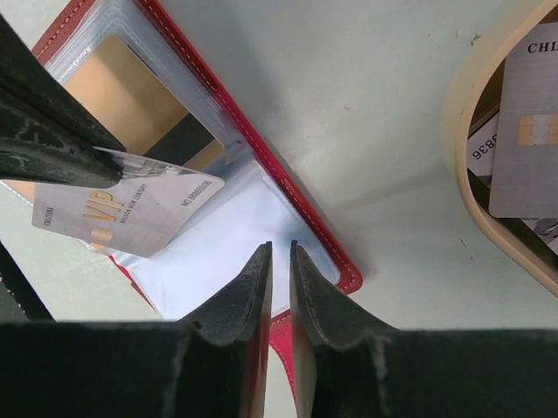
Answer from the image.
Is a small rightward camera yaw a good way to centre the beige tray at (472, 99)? yes
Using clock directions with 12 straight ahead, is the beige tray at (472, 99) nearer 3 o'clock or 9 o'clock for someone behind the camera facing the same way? 3 o'clock
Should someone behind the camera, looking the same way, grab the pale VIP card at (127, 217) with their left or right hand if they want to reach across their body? right
